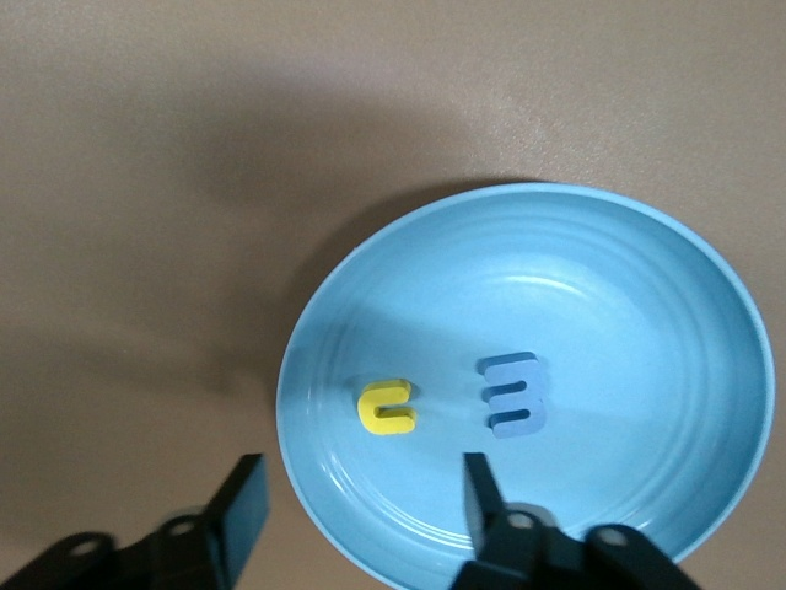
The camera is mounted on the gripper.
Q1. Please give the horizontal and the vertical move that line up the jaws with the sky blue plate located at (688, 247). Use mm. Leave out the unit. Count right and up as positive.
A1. [116, 76]

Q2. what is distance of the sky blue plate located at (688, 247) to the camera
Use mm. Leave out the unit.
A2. 170

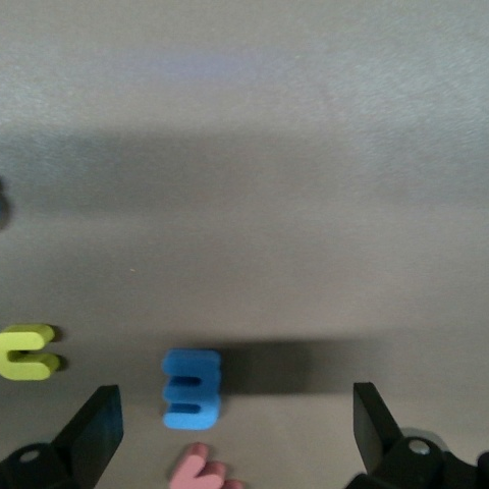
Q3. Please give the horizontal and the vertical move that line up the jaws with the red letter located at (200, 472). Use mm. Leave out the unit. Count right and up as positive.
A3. [-19, -49]

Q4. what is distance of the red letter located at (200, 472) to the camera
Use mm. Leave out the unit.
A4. 185

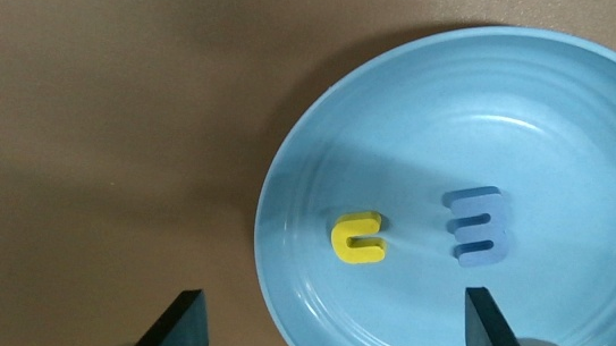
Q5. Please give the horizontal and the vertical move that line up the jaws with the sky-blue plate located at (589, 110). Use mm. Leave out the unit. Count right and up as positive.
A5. [105, 67]

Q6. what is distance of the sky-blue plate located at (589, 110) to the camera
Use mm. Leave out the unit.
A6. 183

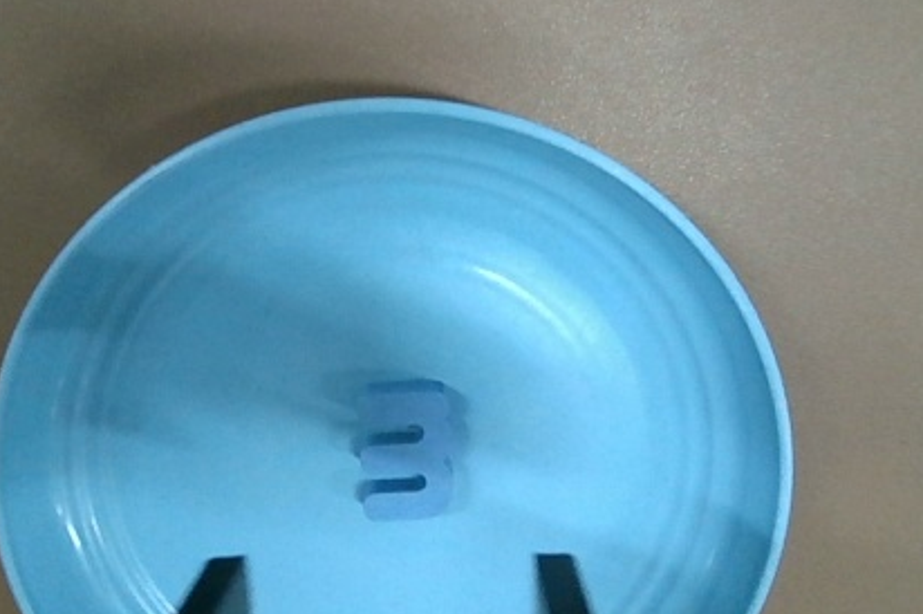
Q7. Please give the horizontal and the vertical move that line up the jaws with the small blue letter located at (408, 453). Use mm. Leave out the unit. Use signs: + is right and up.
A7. [1, 7]

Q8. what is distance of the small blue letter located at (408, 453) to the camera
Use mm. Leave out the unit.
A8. 224

